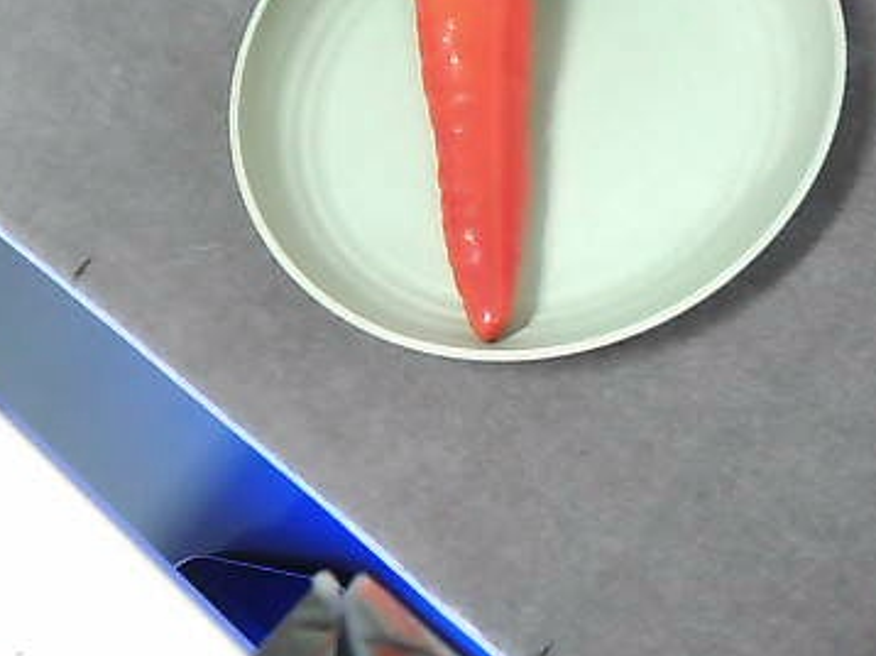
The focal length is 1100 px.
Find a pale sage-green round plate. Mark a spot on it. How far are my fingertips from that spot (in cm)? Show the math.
Where the fingertips would meet: at (344, 613), depth ≈ 13.4 cm
Pale sage-green round plate: at (686, 30), depth ≈ 37.6 cm
Ahead = object depth - fingertip depth = 37.6 - 13.4 = 24.2 cm
Right of the fingertips ≈ 11.6 cm
Down from the fingertips ≈ -15.1 cm
Straight-line distance = sqrt(ahead^2 + right^2 + down^2) = sqrt(24.2^2 + 11.6^2 + (-15.1)^2) = 30.8 cm
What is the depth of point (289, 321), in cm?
38.9
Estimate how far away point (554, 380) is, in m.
0.36
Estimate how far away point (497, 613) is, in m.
0.34
